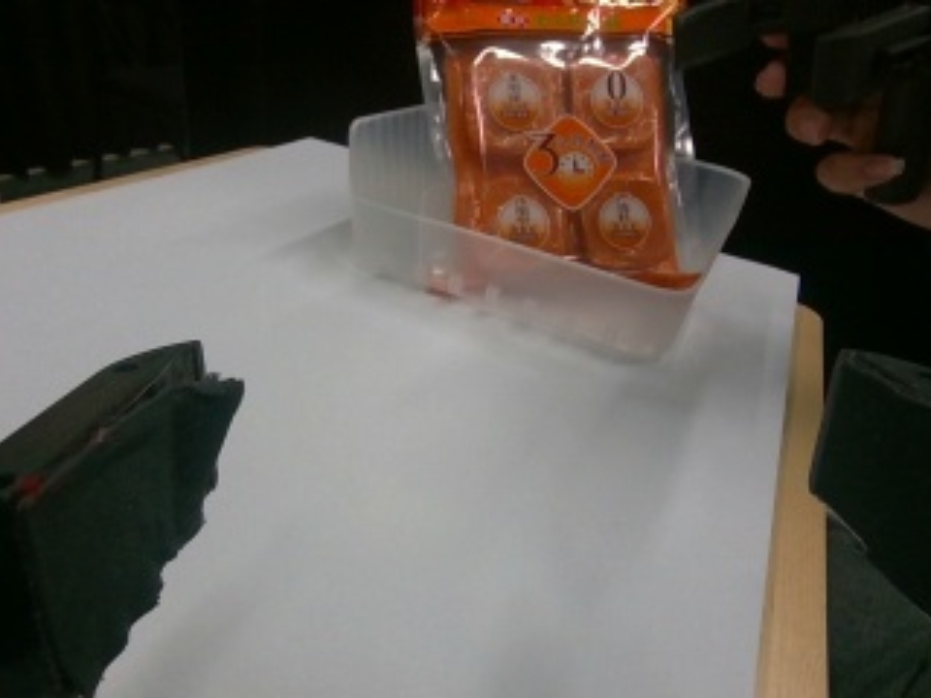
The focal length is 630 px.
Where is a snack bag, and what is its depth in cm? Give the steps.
Location: (554, 91)
Edges: (446, 149), (685, 136)
Span in pixels = √((685 − 446)² + (149 − 136)²) = 239 px
Real span ≈ 14.6 cm
Distance = focal length × real span / span in pixels = 630 × 14.6 / 239 = 38.5 cm
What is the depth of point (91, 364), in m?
0.304
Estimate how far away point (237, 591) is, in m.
0.210
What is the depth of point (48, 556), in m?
0.059
